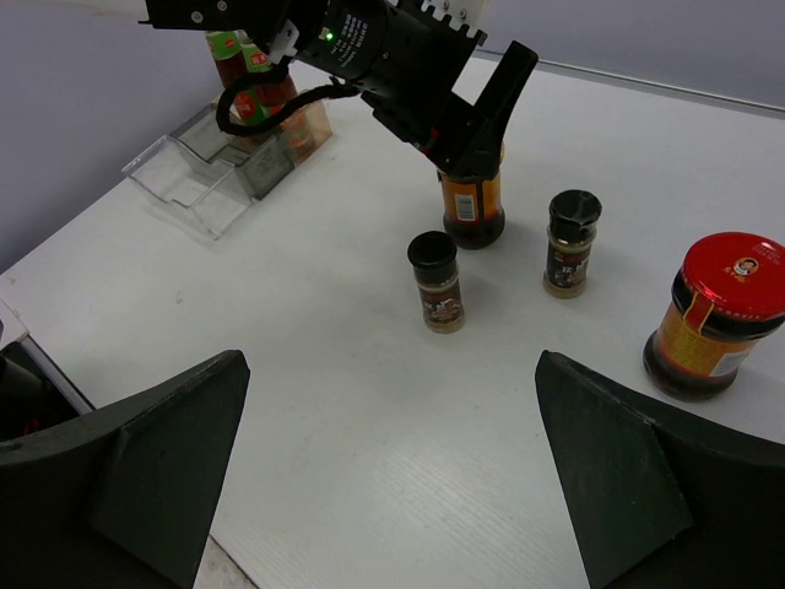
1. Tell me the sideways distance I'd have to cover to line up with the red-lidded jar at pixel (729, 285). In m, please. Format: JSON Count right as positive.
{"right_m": 0.205}
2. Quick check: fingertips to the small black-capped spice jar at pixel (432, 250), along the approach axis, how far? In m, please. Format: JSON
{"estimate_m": 0.201}
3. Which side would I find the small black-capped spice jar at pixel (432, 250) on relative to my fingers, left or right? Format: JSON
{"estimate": "right"}
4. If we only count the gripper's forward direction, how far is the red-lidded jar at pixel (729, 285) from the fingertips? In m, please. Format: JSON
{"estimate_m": 0.112}
